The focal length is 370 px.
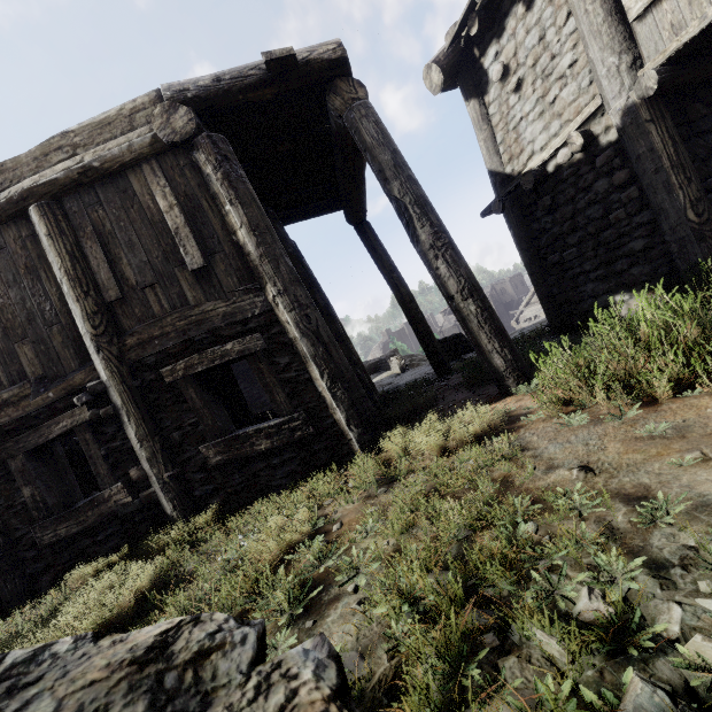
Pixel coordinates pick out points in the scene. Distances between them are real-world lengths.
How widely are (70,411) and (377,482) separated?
13.5 feet

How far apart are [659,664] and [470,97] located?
891 cm

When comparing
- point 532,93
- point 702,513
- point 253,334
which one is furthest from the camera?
point 532,93

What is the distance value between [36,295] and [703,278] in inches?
337

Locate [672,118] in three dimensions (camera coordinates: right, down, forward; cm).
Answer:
(425, -318, 490)

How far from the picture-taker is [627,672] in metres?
1.07

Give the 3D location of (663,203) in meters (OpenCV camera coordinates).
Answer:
(4.11, -2.03, 4.88)

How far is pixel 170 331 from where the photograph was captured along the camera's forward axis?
4803 mm

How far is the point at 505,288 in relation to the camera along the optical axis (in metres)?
49.0

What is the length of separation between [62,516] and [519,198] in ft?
29.7

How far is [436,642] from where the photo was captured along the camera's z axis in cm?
138

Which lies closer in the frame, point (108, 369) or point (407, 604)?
point (407, 604)

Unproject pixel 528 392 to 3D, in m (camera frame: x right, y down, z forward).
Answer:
(2.03, 0.43, 4.28)

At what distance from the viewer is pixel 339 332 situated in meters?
7.29

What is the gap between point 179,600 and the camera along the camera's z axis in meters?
2.93

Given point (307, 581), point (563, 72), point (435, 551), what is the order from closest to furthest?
point (435, 551), point (307, 581), point (563, 72)

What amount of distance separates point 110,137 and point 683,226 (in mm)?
7665

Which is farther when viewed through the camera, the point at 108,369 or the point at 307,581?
the point at 108,369

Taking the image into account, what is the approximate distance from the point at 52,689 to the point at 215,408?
4.37 m

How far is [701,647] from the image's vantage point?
1.04m

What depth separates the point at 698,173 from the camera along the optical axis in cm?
486

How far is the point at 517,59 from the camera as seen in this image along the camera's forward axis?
6.34m
